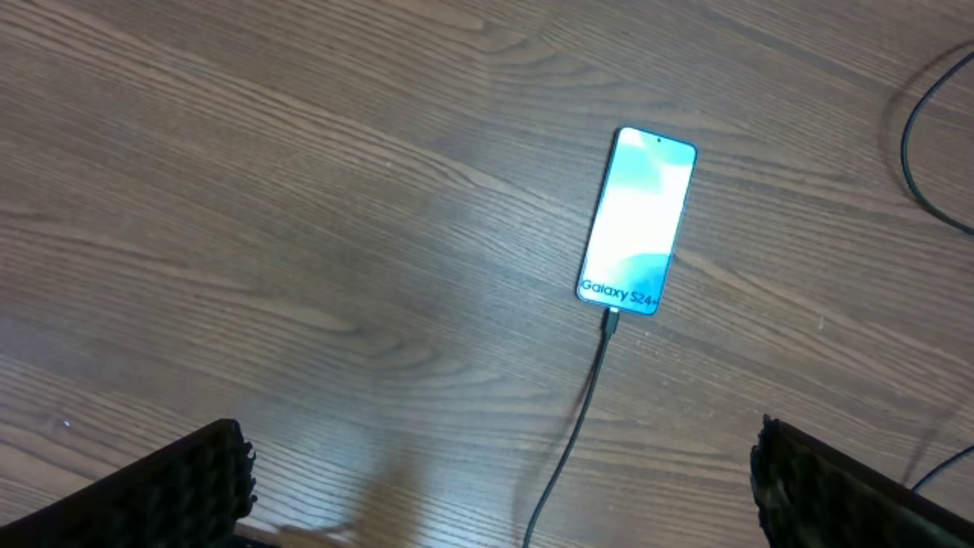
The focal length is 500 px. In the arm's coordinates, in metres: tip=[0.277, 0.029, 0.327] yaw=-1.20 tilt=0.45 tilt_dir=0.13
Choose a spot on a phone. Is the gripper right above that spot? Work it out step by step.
Phone: at (650, 160)
Spot straight below the gripper: (442, 307)
Gap right in the image ≈ 0.180 m
Gap up in the image ≈ 0.129 m
Image right, in the arm's axes = (cos(yaw), sin(yaw)) = (cos(-1.20), sin(-1.20)) = (0.362, -0.932)
Image up, in the arm's axes = (-sin(yaw), cos(yaw)) = (0.932, 0.362)
Move = gap right × image right + gap up × image up = 0.180 × (0.362, -0.932) + 0.129 × (0.932, 0.362) = (0.185, -0.121) m
Target = tip + move = (0.277, 0.029) + (0.185, -0.121) = (0.462, -0.092) m
Distance to move = √(0.185² + (-0.121)²) = 0.221 m
Lined up (within 0.02 m)? 0.221 ≥ 0.02, so no
